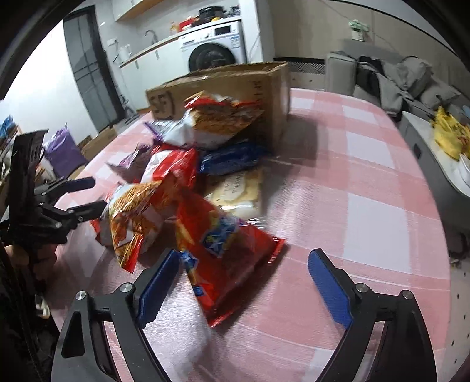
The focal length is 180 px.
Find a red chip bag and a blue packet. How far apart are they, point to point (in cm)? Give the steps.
Red chip bag: pixel (167, 158), depth ≈ 19.8 cm
Blue packet: pixel (234, 158), depth ≈ 20.8 cm
Offset in the image plane ≈ 8.0 cm
Depth offset = 20.8 − 19.8 = 1.0 cm
Distance = √(offset in the image plane² + depth offset²) = √(8.0² + 1.0²) = 8.1 cm
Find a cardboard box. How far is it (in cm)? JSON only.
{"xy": [263, 81], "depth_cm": 17.5}
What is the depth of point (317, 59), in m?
1.534
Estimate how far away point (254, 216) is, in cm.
18.3
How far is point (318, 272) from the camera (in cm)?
9.4
